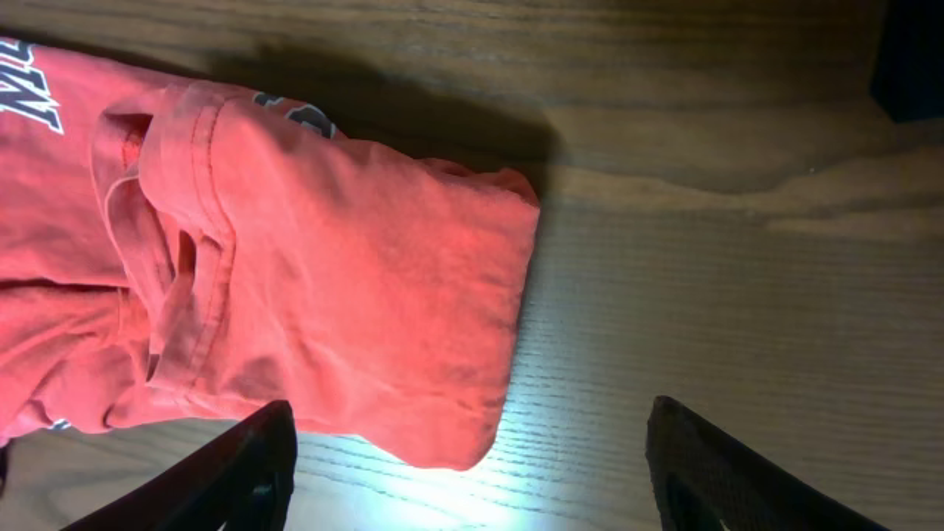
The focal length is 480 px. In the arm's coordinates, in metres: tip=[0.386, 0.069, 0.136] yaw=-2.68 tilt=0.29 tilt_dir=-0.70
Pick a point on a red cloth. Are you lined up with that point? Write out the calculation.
Red cloth: pixel (254, 263)
Spot straight below the gripper: (498, 310)
Gap right in the picture ≈ -0.103 m
Gap up in the picture ≈ 0.018 m
Picture right, in the arm's axes = (cos(yaw), sin(yaw)) = (cos(-2.68), sin(-2.68)) = (-0.895, -0.445)
Picture up, in the arm's axes = (-sin(yaw), cos(yaw)) = (0.445, -0.895)
Move = gap right × picture right + gap up × picture up = -0.103 × (-0.895, -0.445) + 0.018 × (0.445, -0.895) = (0.100, 0.030) m
New position = tip + move = (0.386, 0.069) + (0.100, 0.030) = (0.486, 0.099) m
Distance to move = √(0.100² + 0.030²) = 0.104 m
Lined up (within 0.02 m)? 0.104 ≥ 0.02, so no
